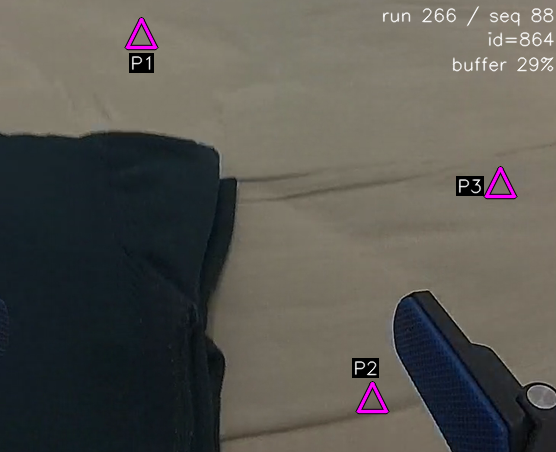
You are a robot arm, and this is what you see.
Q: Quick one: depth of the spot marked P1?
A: 0.467m
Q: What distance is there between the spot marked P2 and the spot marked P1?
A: 0.428m
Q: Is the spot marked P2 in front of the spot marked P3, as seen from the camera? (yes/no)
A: yes
